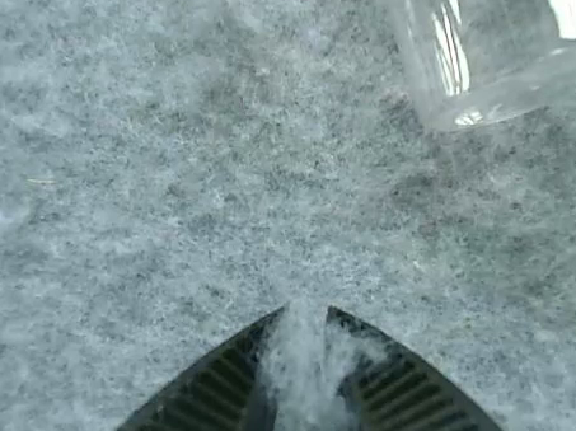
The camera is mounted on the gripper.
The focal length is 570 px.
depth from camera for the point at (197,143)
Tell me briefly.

The point at (197,143) sits 5.6 inches from the camera.

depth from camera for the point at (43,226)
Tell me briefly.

The point at (43,226) sits 5.7 inches from the camera.

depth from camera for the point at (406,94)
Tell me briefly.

The point at (406,94) sits 5.5 inches from the camera.

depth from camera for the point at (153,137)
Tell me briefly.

The point at (153,137) sits 5.7 inches from the camera.

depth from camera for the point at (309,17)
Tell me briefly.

The point at (309,17) sits 5.6 inches from the camera.

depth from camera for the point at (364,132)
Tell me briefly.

The point at (364,132) sits 5.5 inches from the camera.

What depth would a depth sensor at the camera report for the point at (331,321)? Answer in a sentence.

The picture puts the point at (331,321) at a depth of 4.9 inches.

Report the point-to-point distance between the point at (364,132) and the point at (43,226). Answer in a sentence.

Measured in 3D, the distance from the point at (364,132) to the point at (43,226) is 3.2 inches.

